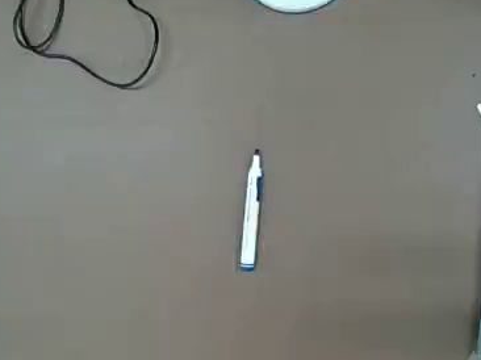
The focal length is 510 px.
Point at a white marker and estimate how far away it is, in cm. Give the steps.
Location: (255, 175)
Endpoints: (246, 269), (257, 150)
Size in pixels = √((257 - 246)² + (269 - 150)²) = 120 px
True size ≈ 13.5 cm
Distance from the camera = focal length × true size / size in pixels = 510 × 13.5 / 120 = 57.4 cm
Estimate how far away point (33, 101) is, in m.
0.580
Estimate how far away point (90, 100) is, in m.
0.578
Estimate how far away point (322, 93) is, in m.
0.569
